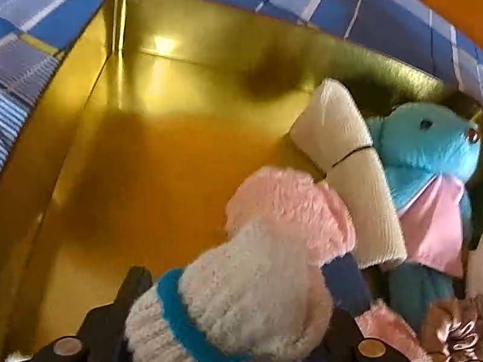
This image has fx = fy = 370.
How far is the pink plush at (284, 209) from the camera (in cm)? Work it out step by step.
Actual span ≈ 5.8 cm
Endpoints: (235, 192), (355, 234)
Span in pixels = √((355 − 235)² + (234 − 192)²) = 127 px
Depth = focal length × actual span / span in pixels = 370 × 5.8 / 127 = 16.9 cm
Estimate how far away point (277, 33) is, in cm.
21.7
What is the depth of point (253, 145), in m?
0.220
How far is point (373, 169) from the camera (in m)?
0.176
